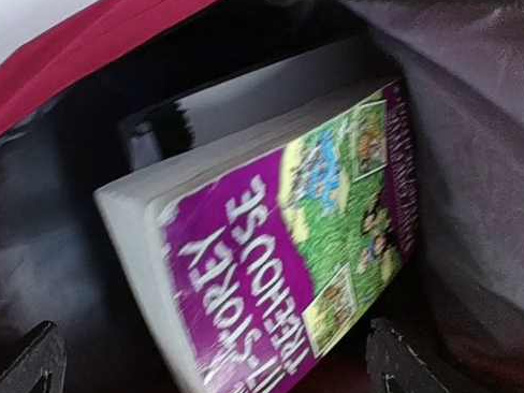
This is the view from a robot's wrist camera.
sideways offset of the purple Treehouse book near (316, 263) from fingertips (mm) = 42 to the right
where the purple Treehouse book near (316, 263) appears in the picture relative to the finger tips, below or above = above
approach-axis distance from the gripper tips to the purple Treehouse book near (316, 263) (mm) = 57
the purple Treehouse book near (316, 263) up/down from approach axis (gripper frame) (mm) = 21 down
